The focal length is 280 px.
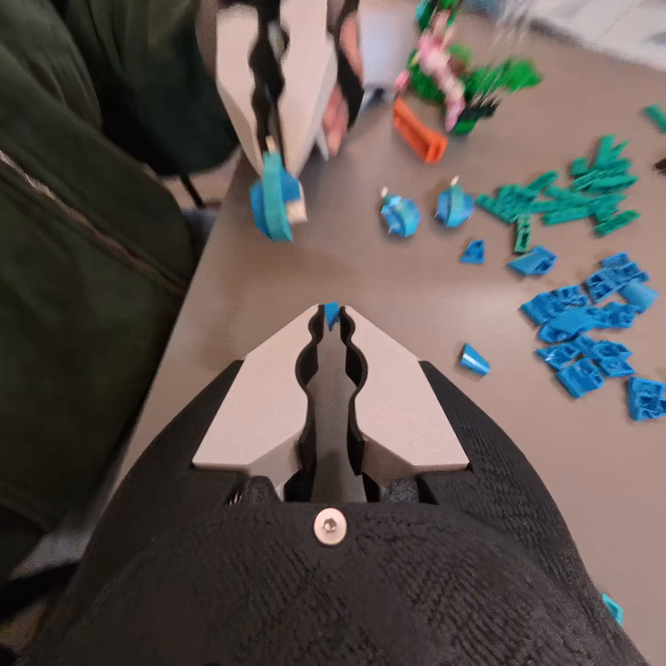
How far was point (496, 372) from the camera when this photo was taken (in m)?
0.17

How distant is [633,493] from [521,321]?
0.10 m

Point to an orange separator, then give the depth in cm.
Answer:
(419, 133), 23.1 cm

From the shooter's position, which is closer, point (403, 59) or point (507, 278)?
point (507, 278)

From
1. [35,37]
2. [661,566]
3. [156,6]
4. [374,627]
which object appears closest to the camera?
[374,627]

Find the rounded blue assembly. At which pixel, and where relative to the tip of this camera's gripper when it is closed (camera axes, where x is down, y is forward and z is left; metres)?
(275,202), offset (-0.045, -0.028, 0.025)

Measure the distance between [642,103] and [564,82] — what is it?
0.07 metres

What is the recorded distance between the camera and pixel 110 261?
0.680 ft

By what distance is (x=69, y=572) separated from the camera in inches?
9.57

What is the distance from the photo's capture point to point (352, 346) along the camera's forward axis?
10.4 centimetres

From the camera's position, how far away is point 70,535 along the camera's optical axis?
221 mm

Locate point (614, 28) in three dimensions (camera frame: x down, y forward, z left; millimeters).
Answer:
(-313, 288, -290)

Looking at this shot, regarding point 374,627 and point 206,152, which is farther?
point 206,152

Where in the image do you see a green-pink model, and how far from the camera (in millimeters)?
[461,83], 203 millimeters

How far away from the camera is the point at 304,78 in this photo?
0.430 ft

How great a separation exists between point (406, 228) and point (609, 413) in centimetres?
16.1

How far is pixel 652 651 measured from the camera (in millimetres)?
117

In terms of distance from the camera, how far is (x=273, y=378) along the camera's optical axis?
0.09 meters

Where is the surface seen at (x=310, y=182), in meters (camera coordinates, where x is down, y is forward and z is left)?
(-0.127, 0.236, 0.019)

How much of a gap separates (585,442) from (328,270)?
0.18 meters
